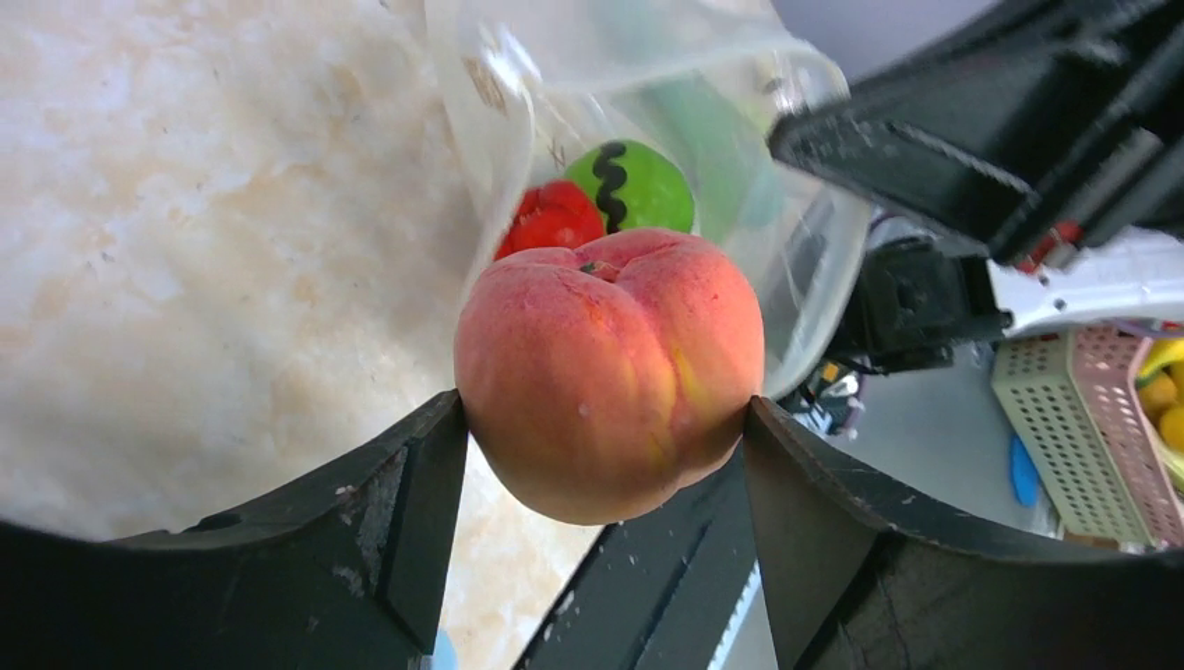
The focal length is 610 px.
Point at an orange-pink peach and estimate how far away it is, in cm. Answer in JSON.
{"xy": [610, 342], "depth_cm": 12.2}
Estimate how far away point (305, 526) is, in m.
0.071
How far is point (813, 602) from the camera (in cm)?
9.3
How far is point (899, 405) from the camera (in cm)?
59.2
